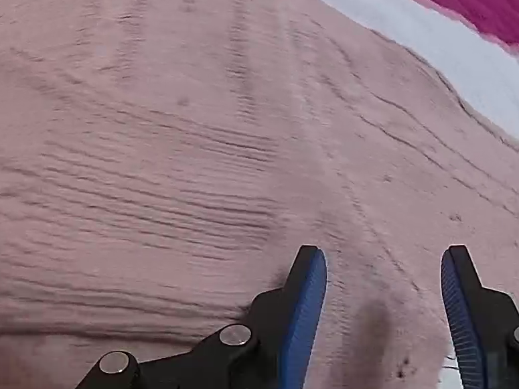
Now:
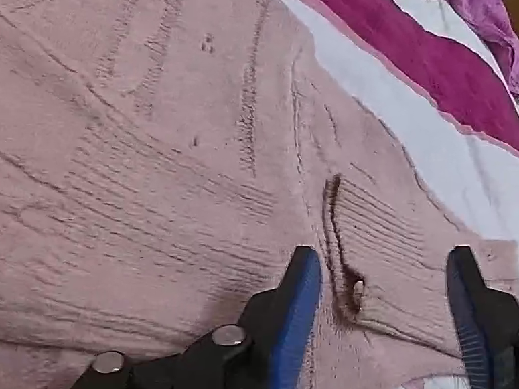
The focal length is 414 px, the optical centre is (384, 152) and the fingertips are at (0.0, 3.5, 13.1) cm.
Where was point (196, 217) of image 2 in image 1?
[186, 175]
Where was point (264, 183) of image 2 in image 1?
[268, 129]
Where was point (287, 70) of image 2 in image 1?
[281, 14]
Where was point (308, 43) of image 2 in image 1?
out of view
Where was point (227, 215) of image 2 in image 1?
[224, 168]
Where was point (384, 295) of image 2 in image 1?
[434, 235]
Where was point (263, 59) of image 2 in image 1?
[252, 8]
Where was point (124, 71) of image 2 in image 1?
[97, 50]
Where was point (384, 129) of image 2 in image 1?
[412, 57]
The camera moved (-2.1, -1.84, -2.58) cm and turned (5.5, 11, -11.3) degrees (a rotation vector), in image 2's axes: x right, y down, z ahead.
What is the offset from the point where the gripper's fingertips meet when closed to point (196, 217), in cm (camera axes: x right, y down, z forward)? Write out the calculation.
In image 1: (186, 175)
Lens distortion: large, but it mostly cancels out here
Corrected for the turn = (186, 175) rotated by (-5.5, -11, 11.3) degrees = (71, 167)
Parallax in x = 71 - 196 = -125 px
Pixels from centre = 71 - 384 = -313 px
Depth = (focal length × move right - pixels from centre × move ahead) / parallax = (414 × (-2.1) - (-313) × (-2.58)) / (-125) = (-869.4 - 807.54) / (-125) = -1676.94 / (-125) = 13.4 cm
Right of the camera ≈ -6.6 cm
Down from the camera ≈ 2.3 cm
Offset = (right, down, depth) - fingertips = (-6.6, 2.3, 13.4) - (0.0, 3.5, 13.1) = (-6.6, -1.2, 0.3) cm
Between the fingers? no
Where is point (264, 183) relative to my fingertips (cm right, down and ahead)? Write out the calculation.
In image 1: (268, 129)
Lens distortion: small
Corrected for the turn = (268, 129) rotated by (-5.5, -11, 11.3) degrees = (181, 136)
Parallax in x = 181 - 264 = -83 px
Pixels from centre = 181 - 384 = -203 px
Depth = (focal length × move right - pixels from centre × move ahead) / parallax = (414 × (-2.1) - (-203) × (-2.58)) / (-83) = (-869.4 - 523.74) / (-83) = -1393.14 / (-83) = 16.8 cm
Right of the camera ≈ -5.0 cm
Down from the camera ≈ 1.3 cm
Offset = (right, down, depth) - fingertips = (-5.0, 1.3, 16.8) - (0.0, 3.5, 13.1) = (-5.0, -2.2, 3.7) cm
Between the fingers? no
